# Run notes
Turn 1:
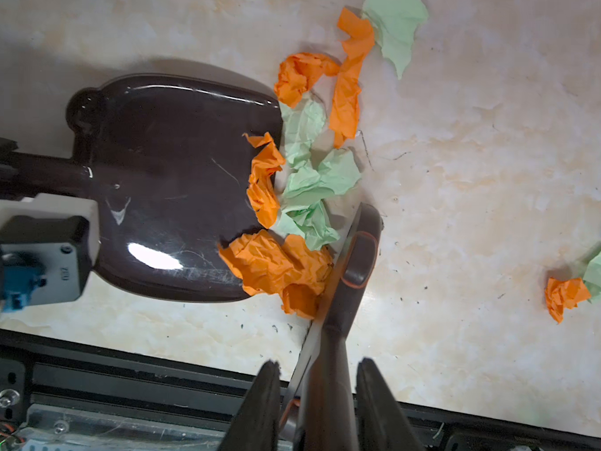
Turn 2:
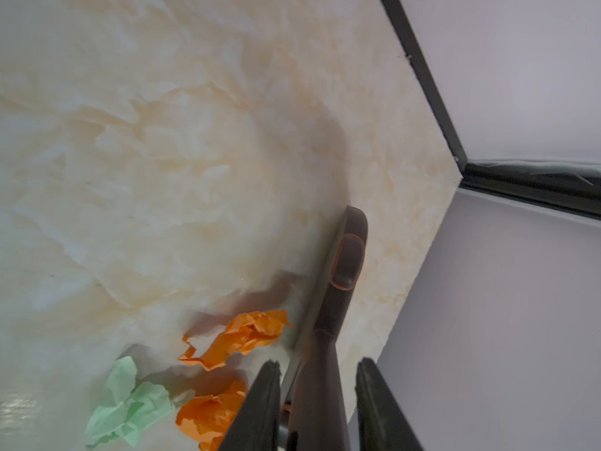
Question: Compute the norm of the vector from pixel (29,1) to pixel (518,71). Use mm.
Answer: 370

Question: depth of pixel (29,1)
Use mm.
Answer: 122

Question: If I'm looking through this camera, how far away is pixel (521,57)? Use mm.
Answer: 266

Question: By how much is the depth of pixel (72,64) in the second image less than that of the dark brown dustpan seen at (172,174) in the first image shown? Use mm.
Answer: 113

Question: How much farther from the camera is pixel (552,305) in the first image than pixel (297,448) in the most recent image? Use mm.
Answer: 220

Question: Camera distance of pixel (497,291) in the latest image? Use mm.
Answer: 394

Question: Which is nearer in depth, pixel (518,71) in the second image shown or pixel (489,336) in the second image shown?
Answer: pixel (518,71) in the second image shown

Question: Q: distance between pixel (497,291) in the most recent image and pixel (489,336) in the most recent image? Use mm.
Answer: 57

